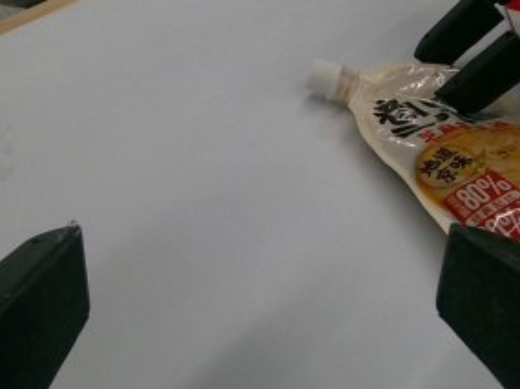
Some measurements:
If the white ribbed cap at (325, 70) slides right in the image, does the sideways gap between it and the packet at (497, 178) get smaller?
yes
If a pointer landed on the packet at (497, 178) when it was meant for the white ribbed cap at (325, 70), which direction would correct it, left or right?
left
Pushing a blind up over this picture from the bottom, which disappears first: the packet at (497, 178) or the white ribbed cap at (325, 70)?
the packet
